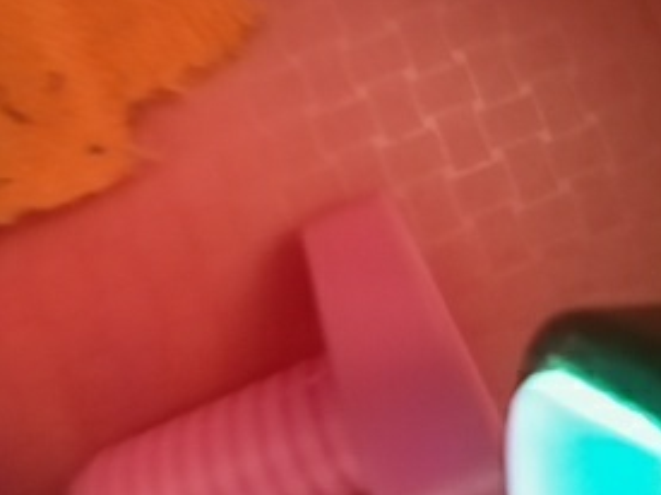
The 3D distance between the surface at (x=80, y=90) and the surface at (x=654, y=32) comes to 3.6 inches.
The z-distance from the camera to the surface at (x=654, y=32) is 5.1 inches.
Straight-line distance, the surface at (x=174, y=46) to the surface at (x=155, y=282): 1.4 inches.
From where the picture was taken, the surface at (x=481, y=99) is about 4.9 inches away.
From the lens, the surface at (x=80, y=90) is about 4.2 inches away.
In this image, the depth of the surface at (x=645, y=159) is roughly 5.1 inches.
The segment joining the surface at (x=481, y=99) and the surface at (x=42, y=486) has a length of 3.5 inches.
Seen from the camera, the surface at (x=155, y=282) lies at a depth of 4.6 inches.
